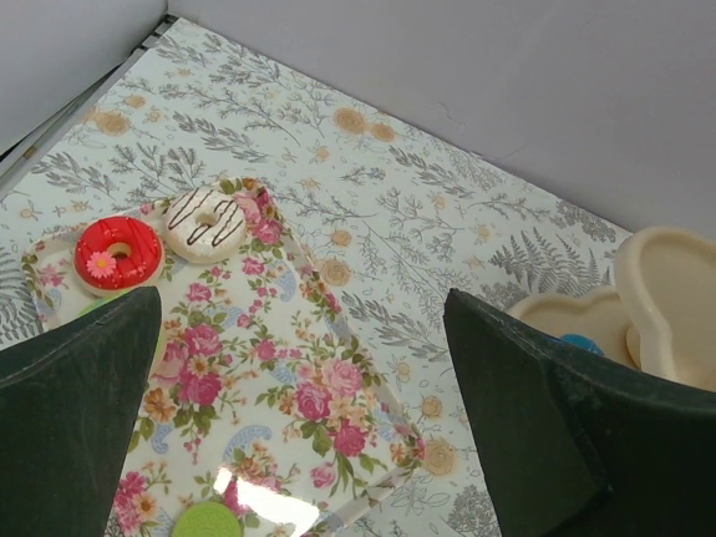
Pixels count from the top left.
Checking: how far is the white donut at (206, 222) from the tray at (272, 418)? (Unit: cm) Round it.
17

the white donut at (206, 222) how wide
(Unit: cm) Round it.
7

